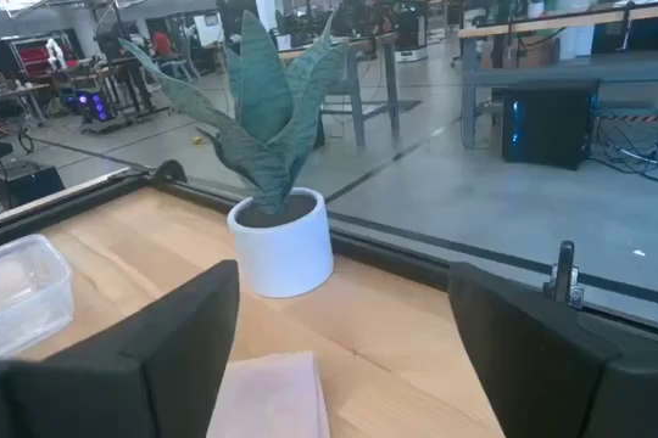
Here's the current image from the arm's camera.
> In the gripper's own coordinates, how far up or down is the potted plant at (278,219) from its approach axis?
down: 7.5 cm
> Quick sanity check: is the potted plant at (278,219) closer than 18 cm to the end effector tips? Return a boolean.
false
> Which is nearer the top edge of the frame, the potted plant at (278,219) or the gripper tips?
the potted plant at (278,219)
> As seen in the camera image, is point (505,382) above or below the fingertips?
below
